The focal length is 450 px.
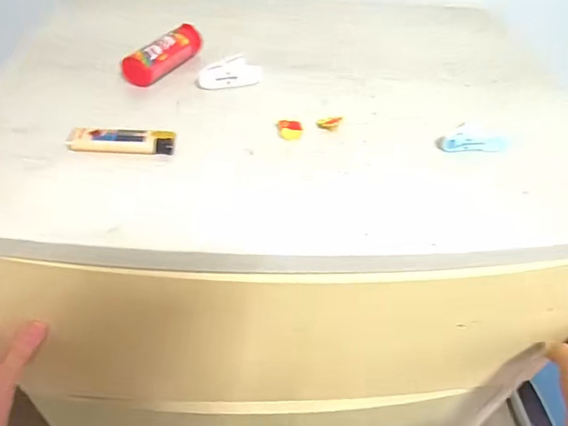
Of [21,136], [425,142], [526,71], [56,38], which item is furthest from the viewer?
[526,71]

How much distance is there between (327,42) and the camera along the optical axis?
1.793ft

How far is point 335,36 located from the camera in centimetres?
56.0

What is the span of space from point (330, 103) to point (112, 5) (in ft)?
0.951

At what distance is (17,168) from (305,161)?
22.1 centimetres

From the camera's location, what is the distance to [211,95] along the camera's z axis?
439mm

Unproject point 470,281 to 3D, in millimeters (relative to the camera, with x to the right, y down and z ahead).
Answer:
(200, 74, 480)

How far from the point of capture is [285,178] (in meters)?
0.372

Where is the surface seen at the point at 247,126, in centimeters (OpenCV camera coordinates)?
(-3.2, -7.7, 39.9)

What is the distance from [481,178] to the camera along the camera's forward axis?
0.378 m

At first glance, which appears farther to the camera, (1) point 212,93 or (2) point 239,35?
(2) point 239,35

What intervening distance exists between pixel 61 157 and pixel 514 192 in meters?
0.362

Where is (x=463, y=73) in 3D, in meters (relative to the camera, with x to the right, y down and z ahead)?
(0.207, -0.161, 0.517)

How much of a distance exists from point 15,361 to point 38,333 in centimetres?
2.6

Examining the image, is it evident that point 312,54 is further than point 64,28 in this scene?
Yes

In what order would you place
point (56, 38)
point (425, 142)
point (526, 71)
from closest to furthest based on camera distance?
1. point (425, 142)
2. point (56, 38)
3. point (526, 71)

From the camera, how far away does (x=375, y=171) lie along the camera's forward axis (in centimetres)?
38.5

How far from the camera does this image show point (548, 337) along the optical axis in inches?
18.03

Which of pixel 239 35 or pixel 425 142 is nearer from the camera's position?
pixel 425 142

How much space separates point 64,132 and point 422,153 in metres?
0.303

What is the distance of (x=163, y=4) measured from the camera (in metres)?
0.560

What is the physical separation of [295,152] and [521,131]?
0.202m

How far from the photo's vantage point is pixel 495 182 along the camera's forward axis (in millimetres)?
374
